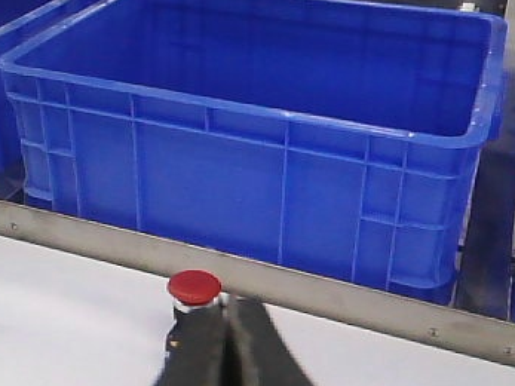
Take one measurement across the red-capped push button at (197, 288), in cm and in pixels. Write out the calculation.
True span: about 3.7 cm
Edges: (168, 288), (220, 288)
Apparent span = 220 - 168 = 52 px
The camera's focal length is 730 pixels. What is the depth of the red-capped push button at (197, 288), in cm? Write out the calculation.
Distance from the camera = focal length * true span / apparent span = 730 * 3.7 / 52 = 51.9 cm
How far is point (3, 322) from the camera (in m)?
0.599
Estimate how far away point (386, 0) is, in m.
1.369
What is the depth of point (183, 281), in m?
0.527
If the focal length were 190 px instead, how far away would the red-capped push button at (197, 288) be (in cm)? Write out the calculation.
Distance from the camera = focal length * true span / apparent span = 190 * 3.7 / 52 = 13.5 cm
